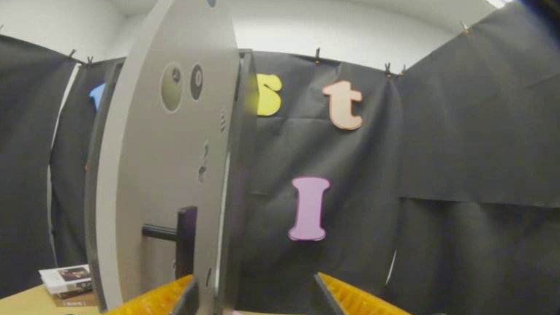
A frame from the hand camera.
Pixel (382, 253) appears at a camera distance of 93.6 centimeters.
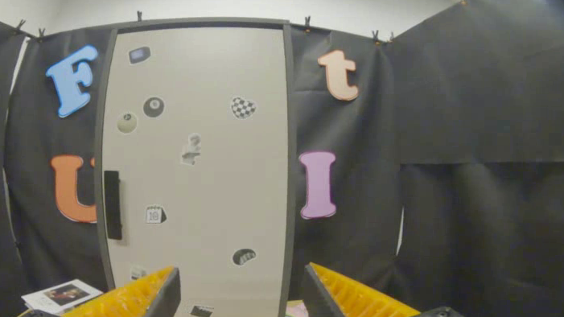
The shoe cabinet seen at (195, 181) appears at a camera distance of 43.3 centimeters.
